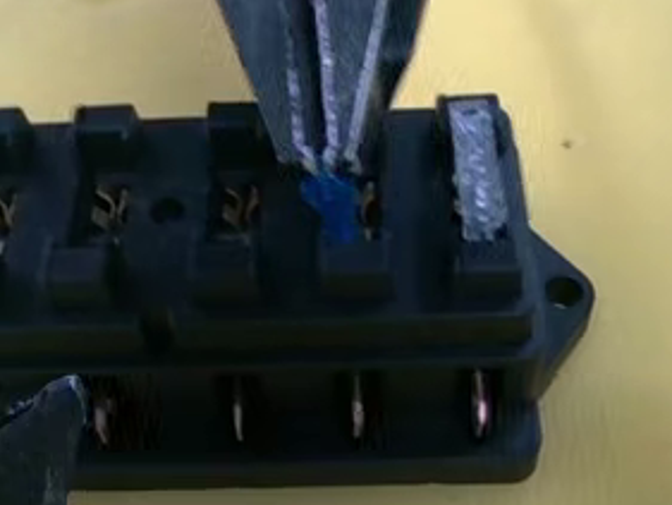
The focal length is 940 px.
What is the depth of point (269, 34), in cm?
8.7
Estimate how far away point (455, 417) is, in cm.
11.3
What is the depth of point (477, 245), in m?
0.100
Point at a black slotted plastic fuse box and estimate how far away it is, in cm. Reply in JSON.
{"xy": [5, 252], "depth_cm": 11.0}
